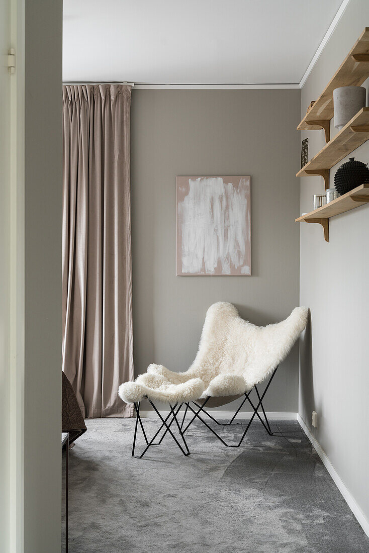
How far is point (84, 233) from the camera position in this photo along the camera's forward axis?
400cm

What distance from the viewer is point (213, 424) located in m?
3.92

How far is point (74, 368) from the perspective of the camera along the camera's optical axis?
13.2 ft

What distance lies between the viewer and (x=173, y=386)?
3348mm

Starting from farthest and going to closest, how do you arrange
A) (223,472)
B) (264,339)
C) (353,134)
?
1. (264,339)
2. (223,472)
3. (353,134)

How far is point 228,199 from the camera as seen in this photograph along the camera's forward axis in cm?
406

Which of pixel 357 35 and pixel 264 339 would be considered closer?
pixel 357 35

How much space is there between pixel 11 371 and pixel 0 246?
33 centimetres

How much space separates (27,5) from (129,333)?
116 inches

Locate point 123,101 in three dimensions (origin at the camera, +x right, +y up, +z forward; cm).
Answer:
(-50, 145, 403)

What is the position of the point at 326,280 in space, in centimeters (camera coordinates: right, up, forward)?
(91, -2, 315)

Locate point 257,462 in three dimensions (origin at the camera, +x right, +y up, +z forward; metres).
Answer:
(0.47, -1.19, 3.12)

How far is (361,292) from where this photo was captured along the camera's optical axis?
239cm

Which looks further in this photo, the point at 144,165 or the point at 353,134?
the point at 144,165

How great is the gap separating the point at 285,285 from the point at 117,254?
1420 mm

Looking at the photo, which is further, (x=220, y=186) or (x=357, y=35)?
(x=220, y=186)

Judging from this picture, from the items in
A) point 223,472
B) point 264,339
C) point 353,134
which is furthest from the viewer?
point 264,339

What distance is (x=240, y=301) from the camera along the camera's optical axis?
411 centimetres

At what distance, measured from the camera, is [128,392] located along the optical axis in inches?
120

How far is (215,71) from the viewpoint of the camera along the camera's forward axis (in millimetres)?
3799

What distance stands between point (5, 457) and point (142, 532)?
4.25 ft

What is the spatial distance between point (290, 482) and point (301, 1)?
9.06 ft

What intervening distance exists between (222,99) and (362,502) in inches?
124
